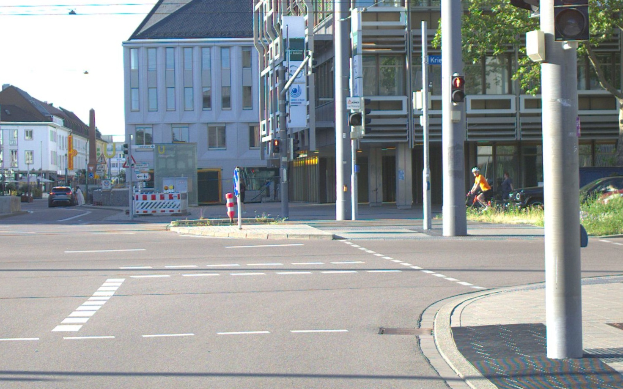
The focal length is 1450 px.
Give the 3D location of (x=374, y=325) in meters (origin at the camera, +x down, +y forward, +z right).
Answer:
(1.27, 14.10, 0.61)

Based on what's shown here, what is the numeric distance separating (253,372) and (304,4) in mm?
61980

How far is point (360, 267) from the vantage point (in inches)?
868

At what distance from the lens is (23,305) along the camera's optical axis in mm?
16333

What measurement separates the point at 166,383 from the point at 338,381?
4.03 ft

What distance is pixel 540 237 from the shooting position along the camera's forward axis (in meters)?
28.7

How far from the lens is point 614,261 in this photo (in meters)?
23.5

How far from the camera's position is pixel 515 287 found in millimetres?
19059

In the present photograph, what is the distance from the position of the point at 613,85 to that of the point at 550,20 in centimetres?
1638

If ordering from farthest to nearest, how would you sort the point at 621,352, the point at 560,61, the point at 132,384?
the point at 560,61
the point at 621,352
the point at 132,384

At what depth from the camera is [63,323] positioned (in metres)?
14.3

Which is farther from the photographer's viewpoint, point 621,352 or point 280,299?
point 280,299

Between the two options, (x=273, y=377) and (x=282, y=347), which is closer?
(x=273, y=377)

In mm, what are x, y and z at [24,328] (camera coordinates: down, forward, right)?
(1276, 13774, -2737)

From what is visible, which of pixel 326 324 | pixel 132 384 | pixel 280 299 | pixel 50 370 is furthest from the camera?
pixel 280 299

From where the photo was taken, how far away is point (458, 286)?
1904cm

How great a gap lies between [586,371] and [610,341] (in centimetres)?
199

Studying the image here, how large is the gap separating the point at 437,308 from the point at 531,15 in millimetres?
44352

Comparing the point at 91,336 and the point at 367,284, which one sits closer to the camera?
the point at 91,336

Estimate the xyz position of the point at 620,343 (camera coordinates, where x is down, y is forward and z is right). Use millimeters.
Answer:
(1273, 12503, 2647)

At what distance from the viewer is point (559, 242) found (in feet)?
90.8

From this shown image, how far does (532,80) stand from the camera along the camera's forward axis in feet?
218

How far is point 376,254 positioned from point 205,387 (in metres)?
14.9
